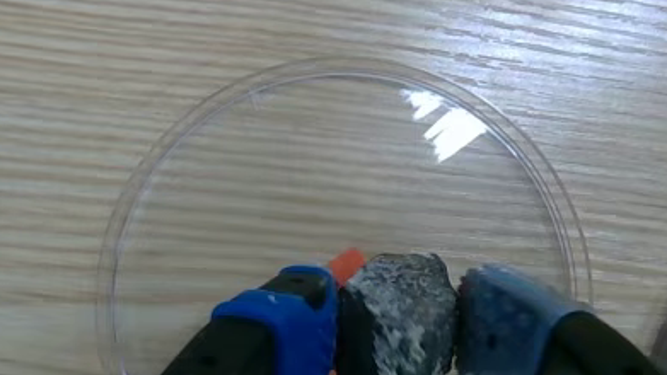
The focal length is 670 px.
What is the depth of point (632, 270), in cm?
14.2
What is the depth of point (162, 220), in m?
0.136
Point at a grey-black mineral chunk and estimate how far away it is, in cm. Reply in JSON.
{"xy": [396, 307], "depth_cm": 13.1}
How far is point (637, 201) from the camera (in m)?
0.142
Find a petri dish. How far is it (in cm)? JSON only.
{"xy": [324, 155], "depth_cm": 13.8}
